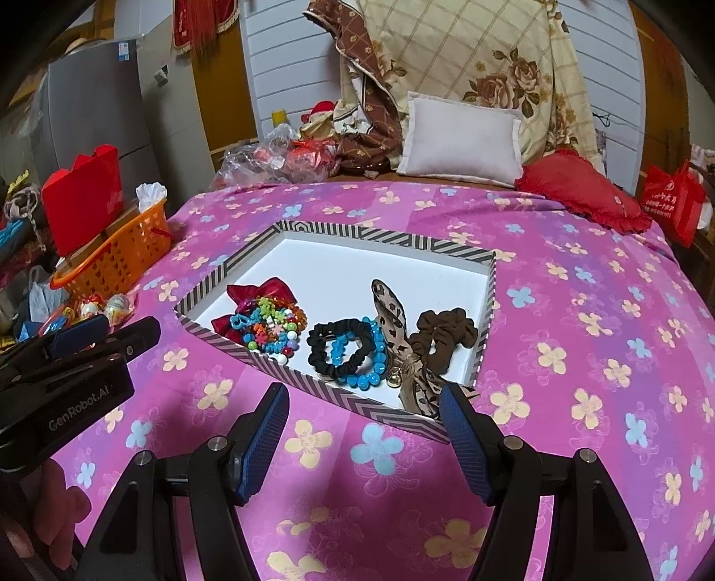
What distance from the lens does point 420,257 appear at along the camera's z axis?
0.346 metres

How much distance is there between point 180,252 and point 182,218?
0.639 feet

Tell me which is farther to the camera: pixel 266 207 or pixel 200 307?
pixel 266 207

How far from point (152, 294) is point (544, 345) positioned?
22.12 inches

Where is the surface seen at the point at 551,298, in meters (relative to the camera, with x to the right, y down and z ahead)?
(0.238, -0.024, 0.283)

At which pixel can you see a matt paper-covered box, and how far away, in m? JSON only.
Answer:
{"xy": [342, 401], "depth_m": 0.201}

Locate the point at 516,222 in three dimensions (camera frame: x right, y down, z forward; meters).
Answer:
(0.292, -0.178, 0.434)

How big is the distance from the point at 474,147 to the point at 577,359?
760 mm

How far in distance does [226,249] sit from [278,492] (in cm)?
43.2

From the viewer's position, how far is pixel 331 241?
39.6cm

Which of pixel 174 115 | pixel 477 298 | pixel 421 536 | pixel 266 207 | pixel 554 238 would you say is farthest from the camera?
pixel 174 115

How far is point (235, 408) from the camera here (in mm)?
222

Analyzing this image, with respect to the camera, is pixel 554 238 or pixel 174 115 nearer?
pixel 554 238

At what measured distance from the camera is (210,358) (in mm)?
267

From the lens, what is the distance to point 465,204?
0.436m

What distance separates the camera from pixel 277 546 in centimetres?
13.5

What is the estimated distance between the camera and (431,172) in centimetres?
75.4

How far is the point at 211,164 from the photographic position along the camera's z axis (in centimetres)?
116.6
